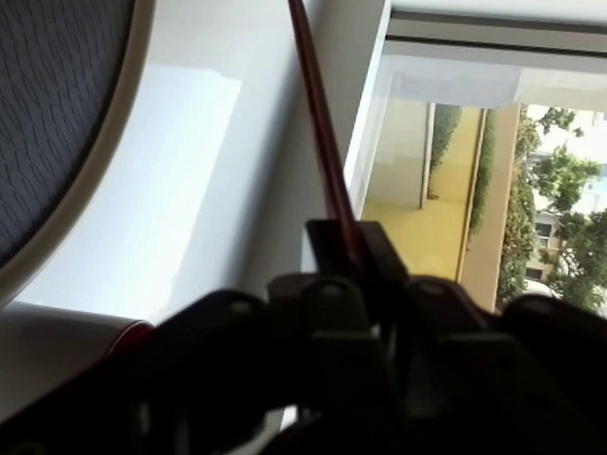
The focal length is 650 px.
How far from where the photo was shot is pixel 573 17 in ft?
3.713

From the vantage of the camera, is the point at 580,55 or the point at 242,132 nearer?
the point at 242,132

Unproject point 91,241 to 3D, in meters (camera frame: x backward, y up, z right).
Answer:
(-0.471, -0.011, -0.159)

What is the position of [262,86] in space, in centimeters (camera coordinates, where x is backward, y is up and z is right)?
(-84.0, 18.5, -5.5)

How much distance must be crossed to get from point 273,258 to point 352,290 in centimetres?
83.7

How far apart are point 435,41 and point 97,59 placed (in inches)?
35.44

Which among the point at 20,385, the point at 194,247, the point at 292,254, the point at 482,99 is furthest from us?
the point at 482,99

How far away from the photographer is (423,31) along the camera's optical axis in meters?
1.186

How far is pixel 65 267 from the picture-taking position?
17.32 inches

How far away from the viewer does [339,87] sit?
106.2 centimetres

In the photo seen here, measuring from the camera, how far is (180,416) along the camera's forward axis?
4.13 inches

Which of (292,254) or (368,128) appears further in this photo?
(368,128)

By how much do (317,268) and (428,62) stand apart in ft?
3.790

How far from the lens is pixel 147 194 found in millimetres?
556

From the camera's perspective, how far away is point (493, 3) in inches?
45.16

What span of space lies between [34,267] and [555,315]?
32.0cm

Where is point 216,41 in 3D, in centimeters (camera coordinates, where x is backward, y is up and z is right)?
(-64.5, 19.0, -8.9)

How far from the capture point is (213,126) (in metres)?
0.686

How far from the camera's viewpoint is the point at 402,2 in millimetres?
1204

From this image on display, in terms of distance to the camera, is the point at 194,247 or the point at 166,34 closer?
the point at 166,34

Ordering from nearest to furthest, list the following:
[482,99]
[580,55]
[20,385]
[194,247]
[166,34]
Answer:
[20,385] < [166,34] < [194,247] < [580,55] < [482,99]

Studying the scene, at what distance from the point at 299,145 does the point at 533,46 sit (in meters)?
0.468
